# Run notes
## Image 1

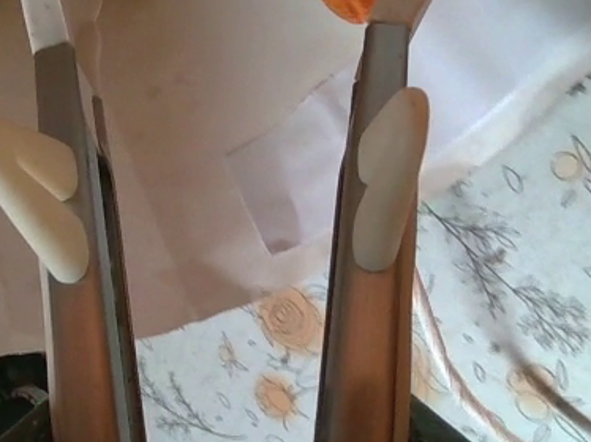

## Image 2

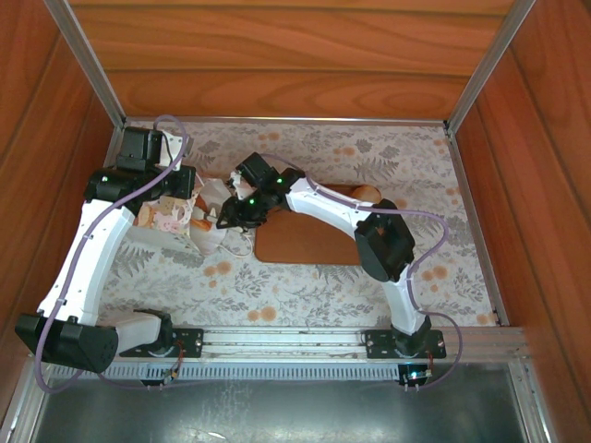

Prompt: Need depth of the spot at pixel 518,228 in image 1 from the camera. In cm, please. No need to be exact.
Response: 18 cm

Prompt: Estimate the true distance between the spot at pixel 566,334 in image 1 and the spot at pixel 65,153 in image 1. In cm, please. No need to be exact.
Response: 15 cm

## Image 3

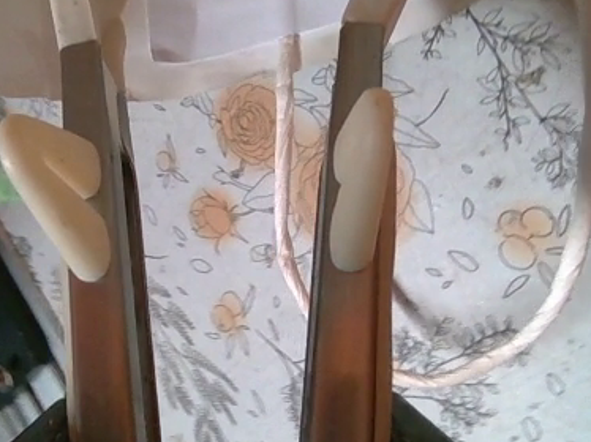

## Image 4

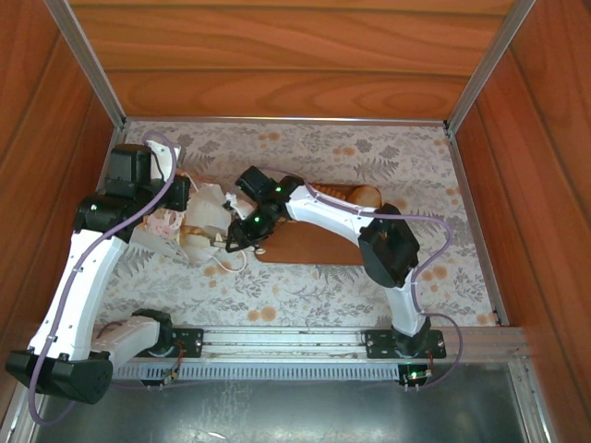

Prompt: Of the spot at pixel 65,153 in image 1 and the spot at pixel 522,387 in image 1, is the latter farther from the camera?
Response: yes

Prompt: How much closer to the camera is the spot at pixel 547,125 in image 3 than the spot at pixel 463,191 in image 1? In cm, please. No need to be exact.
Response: 3 cm

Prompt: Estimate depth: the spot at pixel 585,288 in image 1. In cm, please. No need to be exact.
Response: 18 cm

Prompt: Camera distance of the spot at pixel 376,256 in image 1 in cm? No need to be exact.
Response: 8 cm

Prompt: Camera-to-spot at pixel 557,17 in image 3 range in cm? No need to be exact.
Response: 16 cm

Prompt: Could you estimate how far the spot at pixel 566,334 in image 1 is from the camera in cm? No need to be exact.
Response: 18 cm

